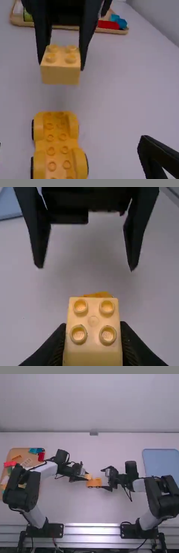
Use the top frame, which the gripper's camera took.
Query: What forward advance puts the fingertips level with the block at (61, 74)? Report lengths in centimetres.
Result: Approx. 4.1 cm.
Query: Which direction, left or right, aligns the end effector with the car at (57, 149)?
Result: Left.
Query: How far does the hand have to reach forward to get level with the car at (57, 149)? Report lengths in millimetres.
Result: Approx. 51 mm.
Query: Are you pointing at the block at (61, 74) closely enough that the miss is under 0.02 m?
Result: No.
